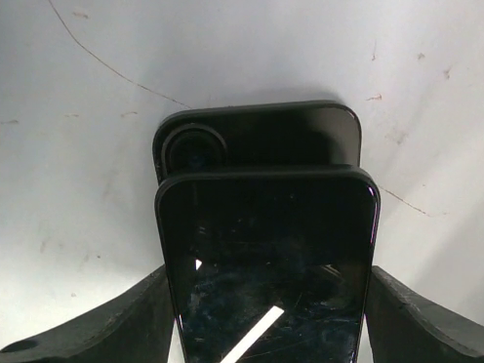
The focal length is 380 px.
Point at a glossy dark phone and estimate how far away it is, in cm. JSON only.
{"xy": [268, 250], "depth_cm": 12.9}
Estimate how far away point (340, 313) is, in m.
0.141
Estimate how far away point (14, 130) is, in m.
0.116
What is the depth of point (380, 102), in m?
0.136
